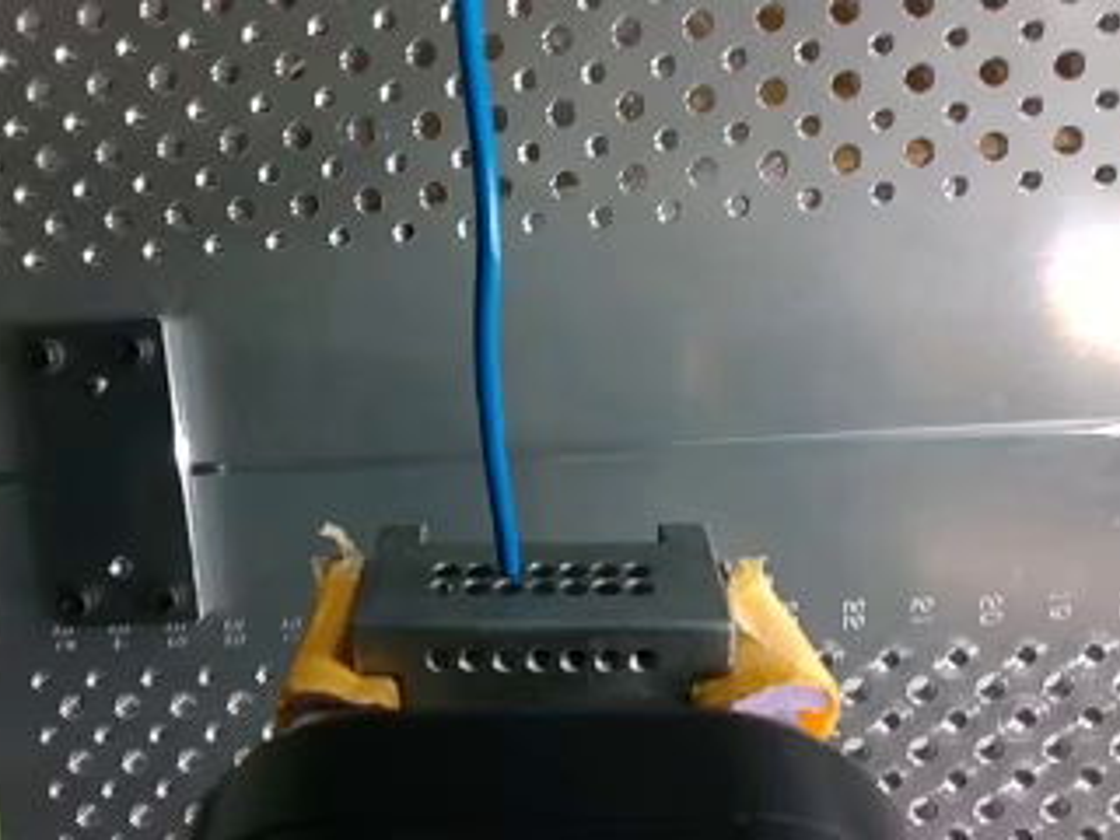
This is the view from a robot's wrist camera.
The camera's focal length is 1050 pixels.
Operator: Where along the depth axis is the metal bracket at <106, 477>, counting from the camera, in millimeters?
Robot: 343 millimeters.
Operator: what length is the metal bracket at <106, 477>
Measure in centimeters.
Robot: 9.7 centimeters.
